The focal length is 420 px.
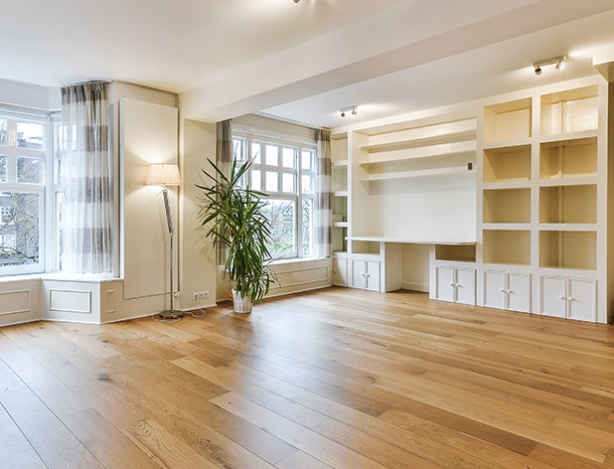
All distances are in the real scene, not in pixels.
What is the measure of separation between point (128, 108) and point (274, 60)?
1.89 metres

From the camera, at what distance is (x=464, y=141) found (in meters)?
6.35

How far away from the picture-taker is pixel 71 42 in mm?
3806

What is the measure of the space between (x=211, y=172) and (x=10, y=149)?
2.26 m

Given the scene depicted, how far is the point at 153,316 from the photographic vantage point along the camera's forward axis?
16.3 feet

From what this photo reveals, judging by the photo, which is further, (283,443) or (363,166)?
(363,166)

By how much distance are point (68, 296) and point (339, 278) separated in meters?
4.15

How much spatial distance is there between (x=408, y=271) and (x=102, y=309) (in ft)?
15.2

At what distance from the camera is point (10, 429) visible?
2249mm

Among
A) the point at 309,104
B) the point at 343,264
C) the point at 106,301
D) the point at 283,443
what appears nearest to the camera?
the point at 283,443

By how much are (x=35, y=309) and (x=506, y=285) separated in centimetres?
567

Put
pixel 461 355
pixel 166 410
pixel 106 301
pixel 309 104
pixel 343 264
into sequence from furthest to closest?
pixel 343 264 → pixel 309 104 → pixel 106 301 → pixel 461 355 → pixel 166 410

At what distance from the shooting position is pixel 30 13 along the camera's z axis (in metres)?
3.27

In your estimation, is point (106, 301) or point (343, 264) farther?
point (343, 264)

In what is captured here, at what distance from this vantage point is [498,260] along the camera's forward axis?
5.90 meters

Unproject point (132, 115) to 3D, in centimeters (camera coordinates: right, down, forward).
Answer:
(-199, -135, 489)

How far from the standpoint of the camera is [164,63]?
14.2 feet

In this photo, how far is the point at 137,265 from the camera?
16.1 feet

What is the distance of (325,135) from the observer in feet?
23.6

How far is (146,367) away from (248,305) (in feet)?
6.88

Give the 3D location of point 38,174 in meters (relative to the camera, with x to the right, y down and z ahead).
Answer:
(-3.22, -0.71, 5.10)

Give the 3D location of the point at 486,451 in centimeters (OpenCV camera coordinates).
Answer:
(87, 106, 201)

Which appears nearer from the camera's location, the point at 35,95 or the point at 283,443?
the point at 283,443
